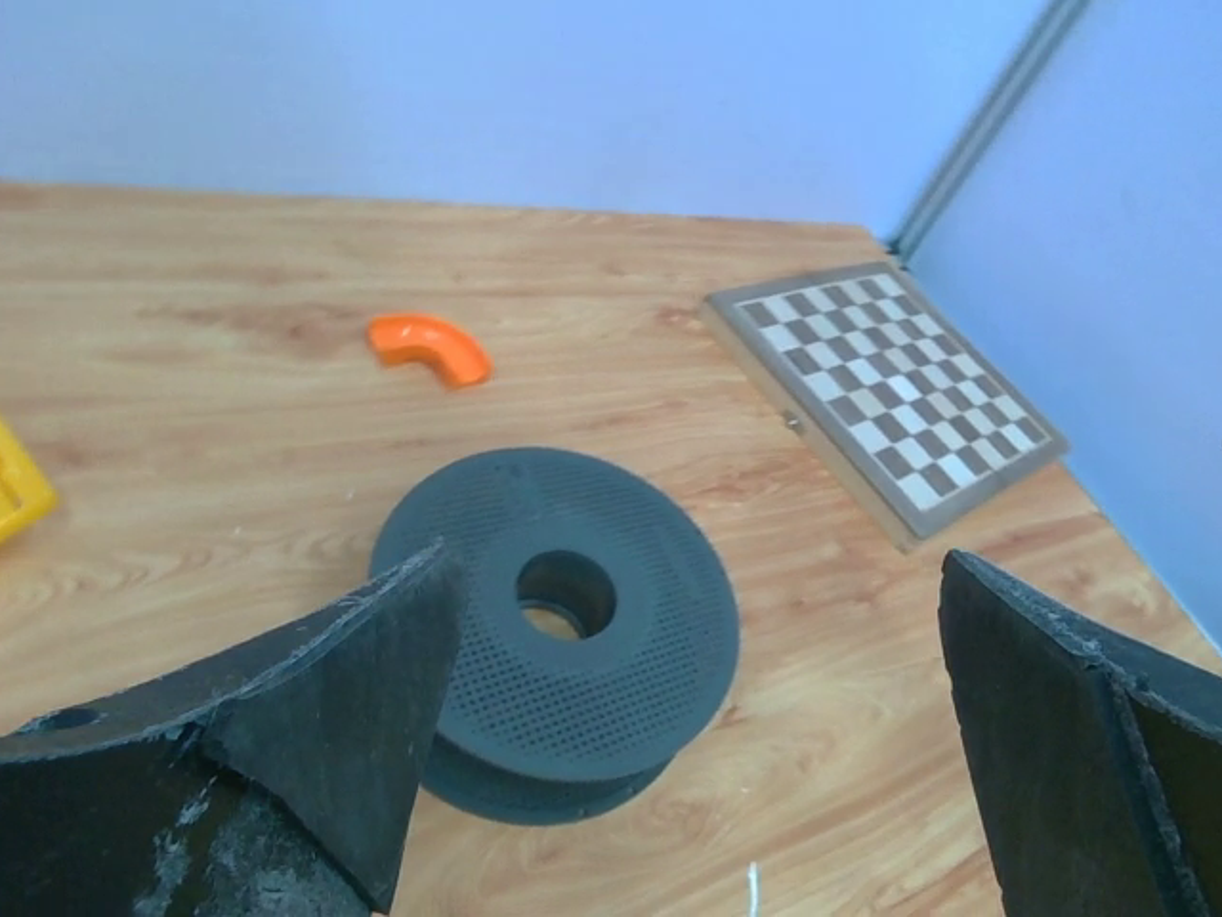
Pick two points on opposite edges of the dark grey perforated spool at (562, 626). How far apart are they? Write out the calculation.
Actual size ≈ 20.4 cm
Edges: (520, 450), (607, 808)
Size in the image = sqrt((607 - 520)^2 + (808 - 450)^2) = 368 px
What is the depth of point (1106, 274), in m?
0.868
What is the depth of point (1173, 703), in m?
0.081
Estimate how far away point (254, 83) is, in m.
0.570
